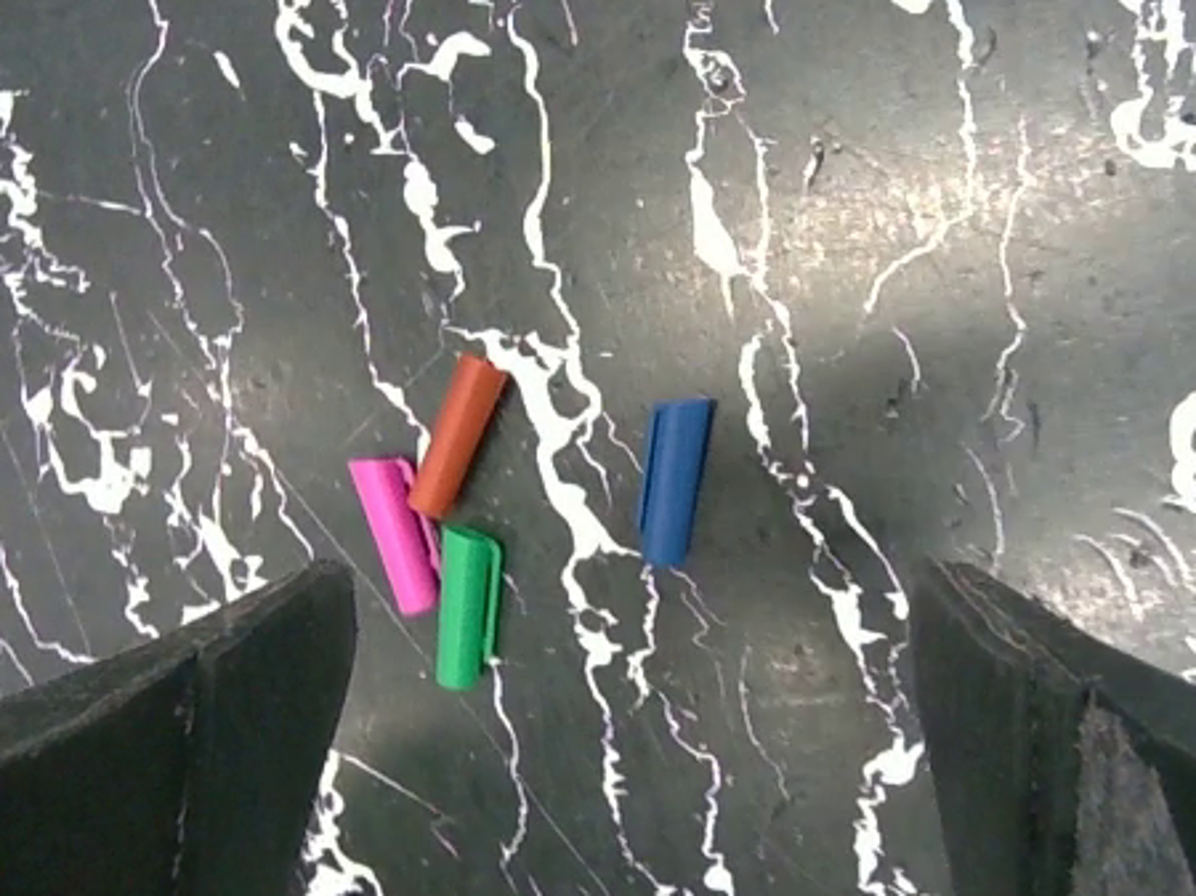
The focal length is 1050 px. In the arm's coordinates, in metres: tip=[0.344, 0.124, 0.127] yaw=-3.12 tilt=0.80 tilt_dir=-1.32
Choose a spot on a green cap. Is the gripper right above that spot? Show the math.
Green cap: pixel (469, 551)
Spot straight below the gripper: (742, 481)
Offset right in the image ≈ -0.066 m
Offset up in the image ≈ -0.019 m
Image right, in the arm's axes = (cos(yaw), sin(yaw)) = (cos(-3.12), sin(-3.12)) = (-1.000, -0.022)
Image up, in the arm's axes = (-sin(yaw), cos(yaw)) = (0.022, -1.000)
Move = offset right × image right + offset up × image up = -0.066 × (-1.000, -0.022) + (-0.019) × (0.022, -1.000) = (0.066, 0.020) m
Target = tip + move = (0.344, 0.124) + (0.066, 0.020) = (0.410, 0.144) m
Length of the move = √(0.066² + 0.020²) = 0.069 m
Lined up (within 0.02 m)? 0.069 ≥ 0.02, so no
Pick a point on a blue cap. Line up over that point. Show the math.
Blue cap: pixel (676, 450)
Spot straight below the gripper: (742, 481)
Offset right in the image ≈ -0.015 m
Offset up in the image ≈ 0.008 m
Image right, in the arm's axes = (cos(yaw), sin(yaw)) = (cos(-3.12), sin(-3.12)) = (-1.000, -0.022)
Image up, in the arm's axes = (-sin(yaw), cos(yaw)) = (0.022, -1.000)
Move = offset right × image right + offset up × image up = -0.015 × (-1.000, -0.022) + 0.008 × (0.022, -1.000) = (0.015, -0.008) m
Target = tip + move = (0.344, 0.124) + (0.015, -0.008) = (0.359, 0.116) m
Length of the move = √(0.015² + (-0.008)²) = 0.017 m
Already lined up (within 0.02 m)? 0.017 < 0.02, so yes
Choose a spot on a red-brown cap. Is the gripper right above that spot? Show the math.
Red-brown cap: pixel (477, 386)
Spot straight below the gripper: (742, 481)
Offset right in the image ≈ -0.064 m
Offset up in the image ≈ 0.023 m
Image right, in the arm's axes = (cos(yaw), sin(yaw)) = (cos(-3.12), sin(-3.12)) = (-1.000, -0.022)
Image up, in the arm's axes = (-sin(yaw), cos(yaw)) = (0.022, -1.000)
Move = offset right × image right + offset up × image up = -0.064 × (-1.000, -0.022) + 0.023 × (0.022, -1.000) = (0.065, -0.022) m
Target = tip + move = (0.344, 0.124) + (0.065, -0.022) = (0.409, 0.102) m
Length of the move = √(0.065² + (-0.022)²) = 0.069 m
Lined up (within 0.02 m)? 0.069 ≥ 0.02, so no
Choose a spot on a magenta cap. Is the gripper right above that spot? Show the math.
Magenta cap: pixel (405, 538)
Spot straight below the gripper: (742, 481)
Offset right in the image ≈ -0.084 m
Offset up in the image ≈ -0.016 m
Image right, in the arm's axes = (cos(yaw), sin(yaw)) = (cos(-3.12), sin(-3.12)) = (-1.000, -0.022)
Image up, in the arm's axes = (-sin(yaw), cos(yaw)) = (0.022, -1.000)
Move = offset right × image right + offset up × image up = -0.084 × (-1.000, -0.022) + (-0.016) × (0.022, -1.000) = (0.084, 0.018) m
Target = tip + move = (0.344, 0.124) + (0.084, 0.018) = (0.428, 0.142) m
Length of the move = √(0.084² + 0.018²) = 0.086 m
Lined up (within 0.02 m)? 0.086 ≥ 0.02, so no
